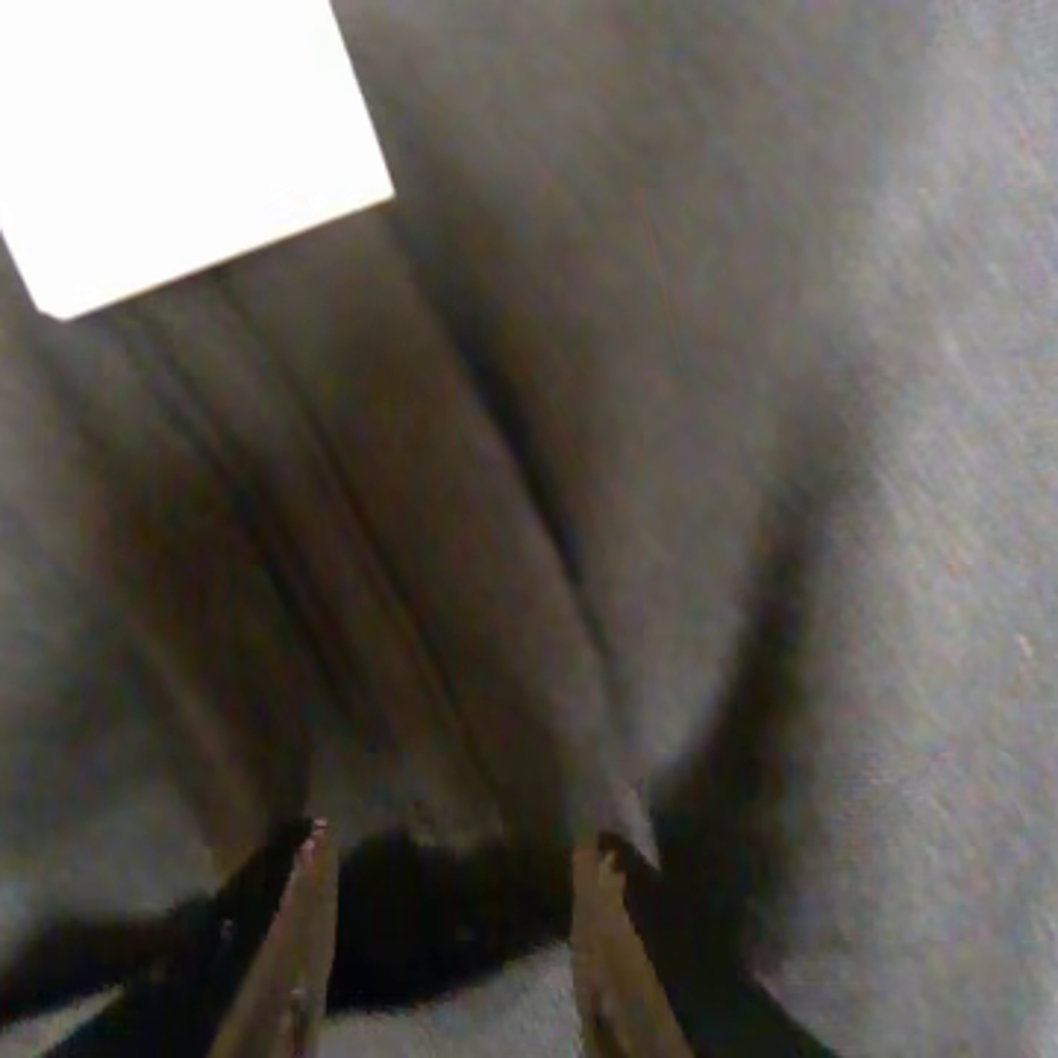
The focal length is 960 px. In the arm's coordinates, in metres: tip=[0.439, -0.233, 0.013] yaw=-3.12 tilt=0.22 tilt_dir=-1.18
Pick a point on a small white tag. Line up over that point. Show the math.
Small white tag: at (166, 130)
Spot straight below the gripper: (460, 799)
Gap right in the picture ≈ -0.028 m
Gap up in the picture ≈ 0.071 m
Picture right, in the arm's axes = (cos(yaw), sin(yaw)) = (cos(-3.12), sin(-3.12)) = (-1.000, -0.022)
Picture up, in the arm's axes = (-sin(yaw), cos(yaw)) = (0.022, -1.000)
Move = gap right × picture right + gap up × picture up = -0.028 × (-1.000, -0.022) + 0.071 × (0.022, -1.000) = (0.030, -0.070) m
Goal = tip + move = (0.439, -0.233) + (0.030, -0.070) = (0.469, -0.303) m
Distance to move = √(0.030² + (-0.070)²) = 0.076 m
Lined up before moving (within 0.02 m)? 0.076 ≥ 0.02, so no
